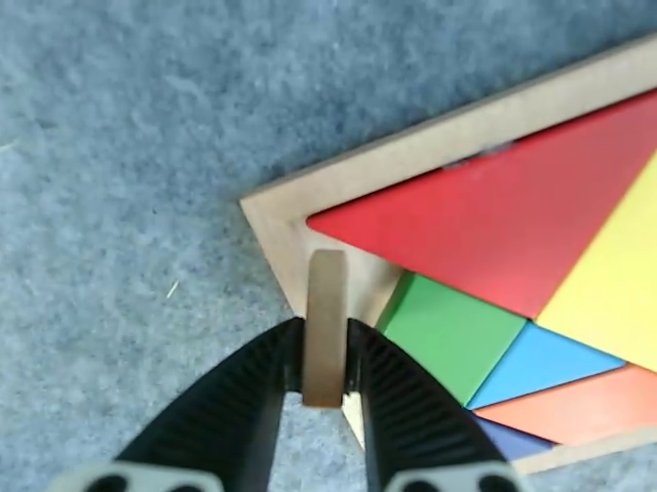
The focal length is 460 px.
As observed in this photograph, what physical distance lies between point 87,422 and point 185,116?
0.360ft

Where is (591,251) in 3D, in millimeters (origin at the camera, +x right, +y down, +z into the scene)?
(64, 1, 120)

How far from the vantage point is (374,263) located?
12.9cm

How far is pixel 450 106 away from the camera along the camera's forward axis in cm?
11.5

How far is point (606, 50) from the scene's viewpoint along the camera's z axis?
109 mm

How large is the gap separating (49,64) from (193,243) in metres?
0.05

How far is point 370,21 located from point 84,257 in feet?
0.33

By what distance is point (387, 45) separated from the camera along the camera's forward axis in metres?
0.11

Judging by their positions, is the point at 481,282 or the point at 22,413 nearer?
the point at 481,282

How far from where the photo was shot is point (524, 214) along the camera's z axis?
11.5cm

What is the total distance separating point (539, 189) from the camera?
0.11 m

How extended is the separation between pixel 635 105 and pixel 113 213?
0.432 feet

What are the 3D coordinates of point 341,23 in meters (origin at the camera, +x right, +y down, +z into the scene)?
(0.000, -0.052, 0.107)

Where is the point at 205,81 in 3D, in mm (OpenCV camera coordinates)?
(-33, -40, 112)

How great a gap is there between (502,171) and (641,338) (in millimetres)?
67

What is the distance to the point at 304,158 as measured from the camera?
0.12 metres

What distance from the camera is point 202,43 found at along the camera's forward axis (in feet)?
0.36

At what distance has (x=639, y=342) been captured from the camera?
13.1 centimetres

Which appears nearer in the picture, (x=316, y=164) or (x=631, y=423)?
(x=316, y=164)

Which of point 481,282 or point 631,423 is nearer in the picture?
point 481,282

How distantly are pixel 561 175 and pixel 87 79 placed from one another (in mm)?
116
